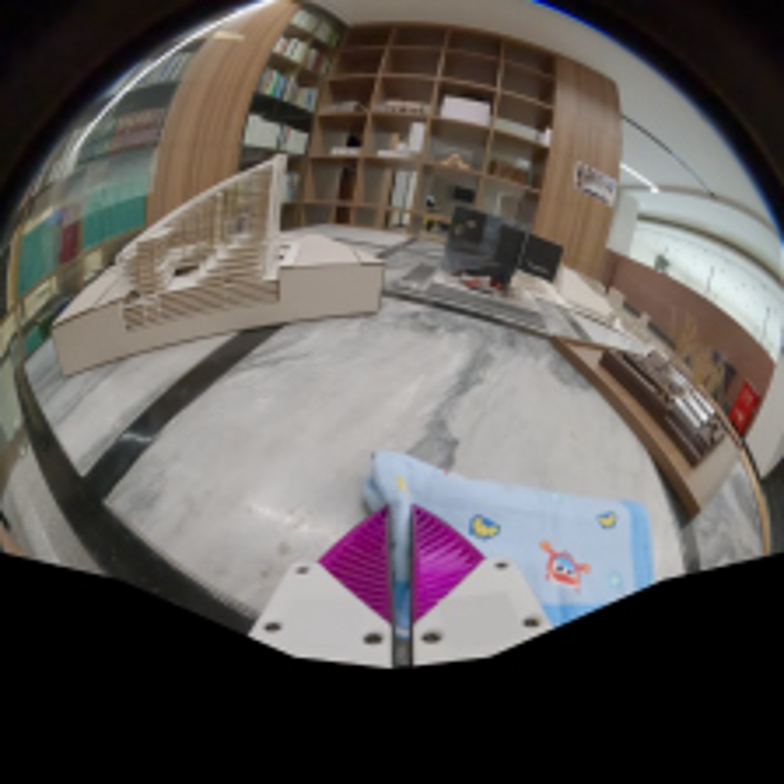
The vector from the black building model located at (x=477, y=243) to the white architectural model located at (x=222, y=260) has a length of 67 cm.
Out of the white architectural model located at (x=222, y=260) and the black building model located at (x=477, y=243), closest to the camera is the white architectural model.
